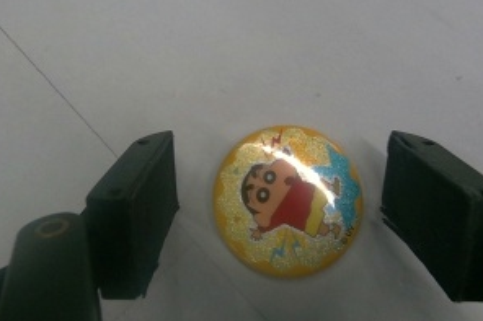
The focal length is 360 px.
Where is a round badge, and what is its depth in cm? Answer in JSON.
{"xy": [286, 189], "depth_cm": 10.1}
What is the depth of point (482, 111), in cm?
11.3
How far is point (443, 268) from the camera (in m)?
0.070
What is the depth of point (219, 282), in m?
0.104
